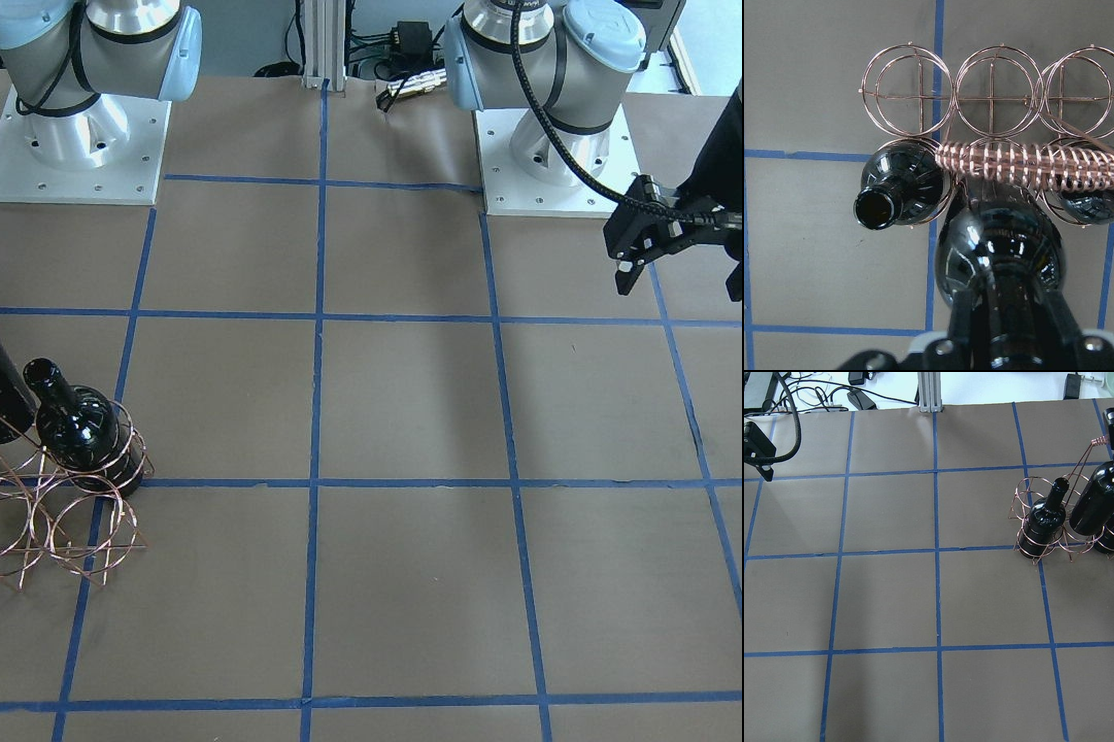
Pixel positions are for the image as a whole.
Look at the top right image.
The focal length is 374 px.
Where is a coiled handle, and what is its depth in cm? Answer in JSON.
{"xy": [1043, 164], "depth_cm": 15.5}
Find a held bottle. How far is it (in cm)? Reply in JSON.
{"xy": [998, 257], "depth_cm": 17.4}
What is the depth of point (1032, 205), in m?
0.216
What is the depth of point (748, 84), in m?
0.457
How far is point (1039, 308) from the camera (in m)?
0.144
